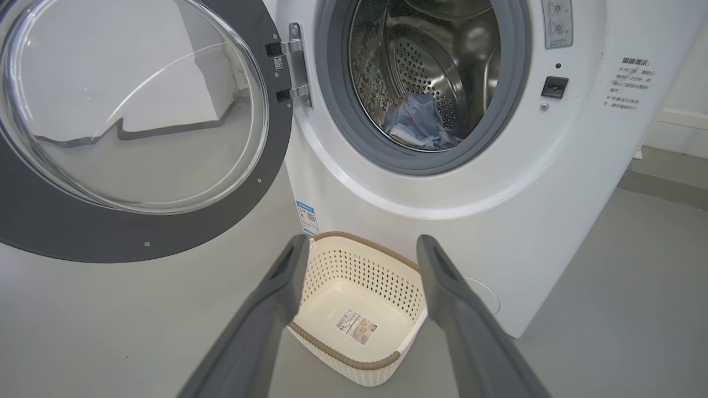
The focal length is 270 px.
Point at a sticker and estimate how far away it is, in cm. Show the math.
Pixel: (355, 325)
Edges: (341, 316), (371, 336)
Size in pixels = √((371 - 341)² + (336 - 316)²) = 36 px
Physical size ≈ 7.1 cm
Distance = focal length × physical size / size in pixels = 270 × 7.1 / 36 = 53.2 cm
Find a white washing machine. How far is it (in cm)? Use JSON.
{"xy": [158, 87], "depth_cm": 34.0}
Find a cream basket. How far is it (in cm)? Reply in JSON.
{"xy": [362, 279], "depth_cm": 60.4}
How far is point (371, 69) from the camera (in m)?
0.661
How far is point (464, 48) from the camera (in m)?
0.599
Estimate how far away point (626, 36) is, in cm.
21.4
